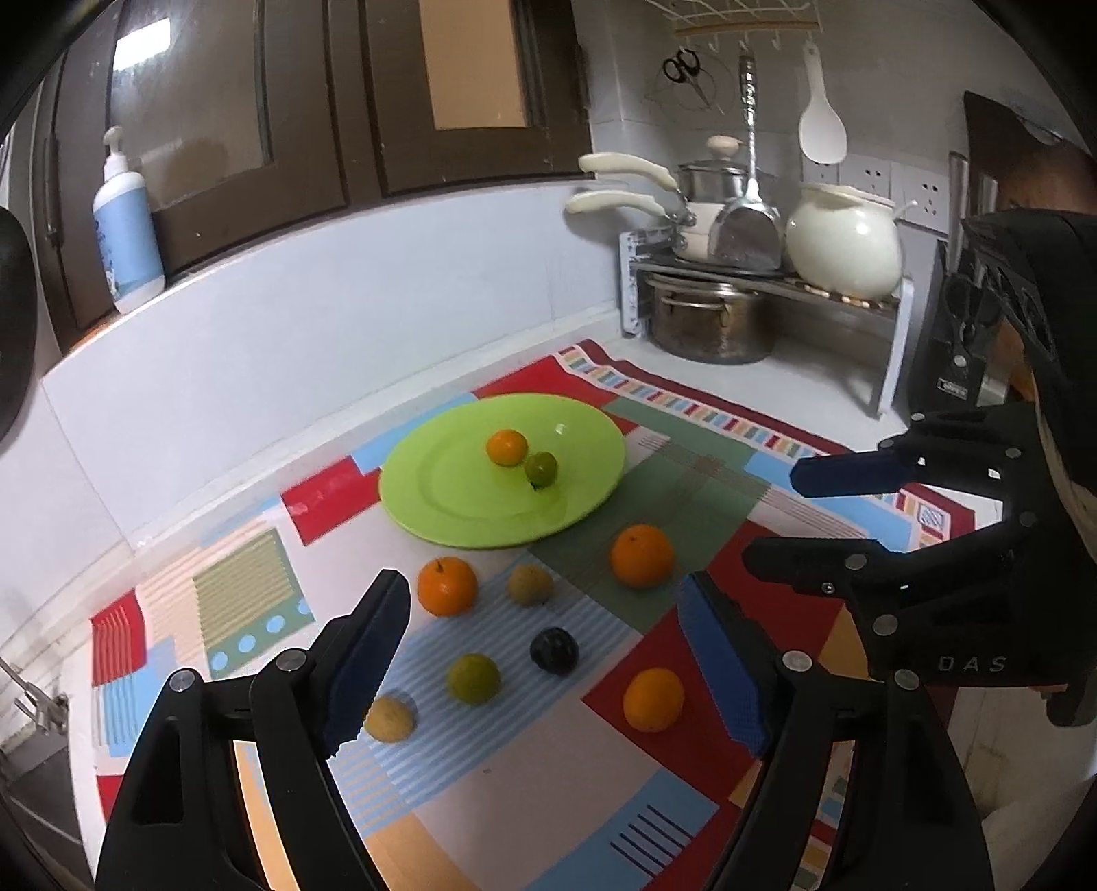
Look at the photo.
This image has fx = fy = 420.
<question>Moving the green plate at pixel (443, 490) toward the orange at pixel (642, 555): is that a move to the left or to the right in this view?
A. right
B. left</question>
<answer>A</answer>
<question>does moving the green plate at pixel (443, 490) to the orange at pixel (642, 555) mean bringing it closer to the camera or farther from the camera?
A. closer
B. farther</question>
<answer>A</answer>
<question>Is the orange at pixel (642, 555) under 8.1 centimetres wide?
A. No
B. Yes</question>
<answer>B</answer>
